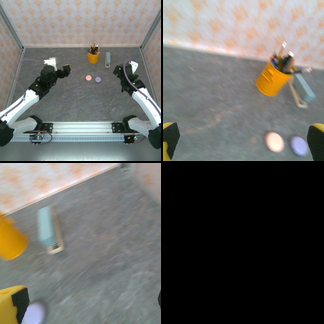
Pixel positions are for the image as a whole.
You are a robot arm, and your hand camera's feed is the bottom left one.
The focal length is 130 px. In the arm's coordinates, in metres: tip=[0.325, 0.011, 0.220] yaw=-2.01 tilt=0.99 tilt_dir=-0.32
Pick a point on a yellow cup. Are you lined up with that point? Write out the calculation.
Yellow cup: pixel (2, 242)
Spot straight below the gripper: (111, 309)
Gap right in the image ≈ -0.249 m
Gap up in the image ≈ 0.146 m
Image right, in the arm's axes = (cos(yaw), sin(yaw)) = (cos(-2.01), sin(-2.01)) = (-0.425, -0.905)
Image up, in the arm's axes = (-sin(yaw), cos(yaw)) = (0.905, -0.425)
Move = gap right × image right + gap up × image up = -0.249 × (-0.425, -0.905) + 0.146 × (0.905, -0.425) = (0.238, 0.163) m
Goal = tip + move = (0.325, 0.011) + (0.238, 0.163) = (0.563, 0.174) m
Distance to move = √(0.238² + 0.163²) = 0.288 m
Lined up (within 0.02 m)? 0.288 ≥ 0.02, so no
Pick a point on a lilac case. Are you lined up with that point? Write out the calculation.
Lilac case: pixel (35, 313)
Spot straight below the gripper: (111, 309)
Gap right in the image ≈ -0.159 m
Gap up in the image ≈ -0.007 m
Image right, in the arm's axes = (cos(yaw), sin(yaw)) = (cos(-2.01), sin(-2.01)) = (-0.425, -0.905)
Image up, in the arm's axes = (-sin(yaw), cos(yaw)) = (0.905, -0.425)
Move = gap right × image right + gap up × image up = -0.159 × (-0.425, -0.905) + (-0.007) × (0.905, -0.425) = (0.061, 0.147) m
Goal = tip + move = (0.325, 0.011) + (0.061, 0.147) = (0.386, 0.158) m
Distance to move = √(0.061² + 0.147²) = 0.159 m
Lined up (within 0.02 m)? 0.159 ≥ 0.02, so no
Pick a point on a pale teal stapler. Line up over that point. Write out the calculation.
Pale teal stapler: pixel (49, 231)
Spot straight below the gripper: (111, 309)
Gap right in the image ≈ -0.133 m
Gap up in the image ≈ 0.167 m
Image right, in the arm's axes = (cos(yaw), sin(yaw)) = (cos(-2.01), sin(-2.01)) = (-0.425, -0.905)
Image up, in the arm's axes = (-sin(yaw), cos(yaw)) = (0.905, -0.425)
Move = gap right × image right + gap up × image up = -0.133 × (-0.425, -0.905) + 0.167 × (0.905, -0.425) = (0.208, 0.049) m
Goal = tip + move = (0.325, 0.011) + (0.208, 0.049) = (0.533, 0.060) m
Distance to move = √(0.208² + 0.049²) = 0.214 m
Lined up to begin with (within 0.02 m)? 0.214 ≥ 0.02, so no
